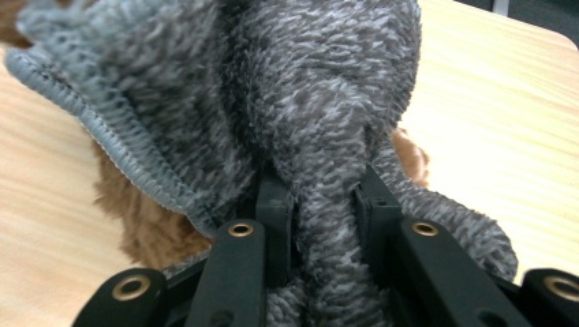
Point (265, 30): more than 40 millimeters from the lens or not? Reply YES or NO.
YES
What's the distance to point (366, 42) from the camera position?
It's 7.6 centimeters away.
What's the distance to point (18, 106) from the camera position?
About 22.6 centimeters.
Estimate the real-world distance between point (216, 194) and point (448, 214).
Around 7.0 centimeters.
